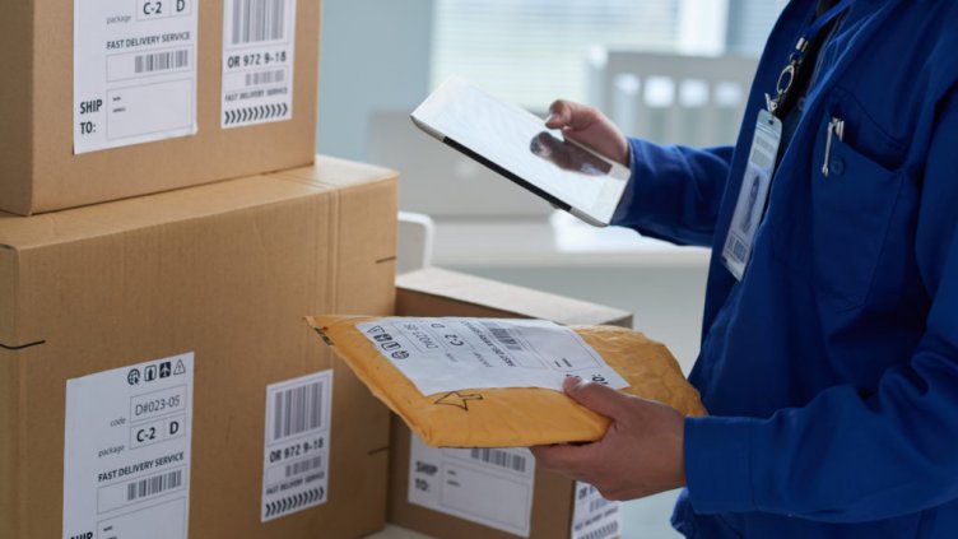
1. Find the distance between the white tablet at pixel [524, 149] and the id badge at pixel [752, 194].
About 21 cm.
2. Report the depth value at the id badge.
About 165 cm.
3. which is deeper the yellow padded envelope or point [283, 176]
Point [283, 176].
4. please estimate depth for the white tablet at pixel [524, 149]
About 173 cm.
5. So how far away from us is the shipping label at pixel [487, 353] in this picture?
About 153 cm.
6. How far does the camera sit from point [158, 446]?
About 158 cm.
